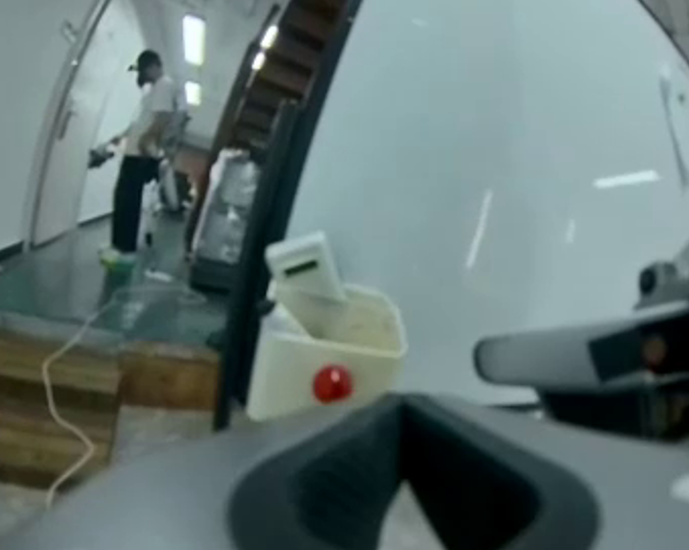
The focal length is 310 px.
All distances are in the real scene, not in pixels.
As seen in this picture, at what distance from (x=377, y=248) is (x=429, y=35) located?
0.27 metres

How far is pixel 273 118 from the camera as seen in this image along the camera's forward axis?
269.4 cm

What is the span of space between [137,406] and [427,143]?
5.410 feet

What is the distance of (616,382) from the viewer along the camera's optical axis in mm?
95

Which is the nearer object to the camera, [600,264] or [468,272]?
[468,272]

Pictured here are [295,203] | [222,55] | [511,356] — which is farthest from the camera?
[222,55]

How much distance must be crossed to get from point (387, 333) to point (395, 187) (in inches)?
6.27

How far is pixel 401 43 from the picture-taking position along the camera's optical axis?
0.29 meters

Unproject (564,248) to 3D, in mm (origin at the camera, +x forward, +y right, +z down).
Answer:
(385, 327, -34)

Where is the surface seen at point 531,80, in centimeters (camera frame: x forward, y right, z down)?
(32.2, 25.2, -27.1)

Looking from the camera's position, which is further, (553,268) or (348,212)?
(553,268)

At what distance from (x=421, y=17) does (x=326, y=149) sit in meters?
0.21

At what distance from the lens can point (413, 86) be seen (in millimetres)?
305

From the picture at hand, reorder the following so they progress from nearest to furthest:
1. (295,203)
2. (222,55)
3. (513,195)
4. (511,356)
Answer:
(511,356) < (295,203) < (513,195) < (222,55)

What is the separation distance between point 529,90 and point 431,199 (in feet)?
0.73

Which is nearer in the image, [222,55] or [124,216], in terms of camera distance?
[124,216]

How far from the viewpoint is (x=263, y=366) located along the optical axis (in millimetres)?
240

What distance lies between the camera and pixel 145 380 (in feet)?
4.24

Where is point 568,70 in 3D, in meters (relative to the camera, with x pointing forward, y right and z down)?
(0.326, 0.332, -0.313)

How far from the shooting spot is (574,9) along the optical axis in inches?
11.96

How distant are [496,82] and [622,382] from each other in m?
0.38

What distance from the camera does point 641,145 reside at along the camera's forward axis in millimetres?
379

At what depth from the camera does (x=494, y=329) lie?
0.39 metres
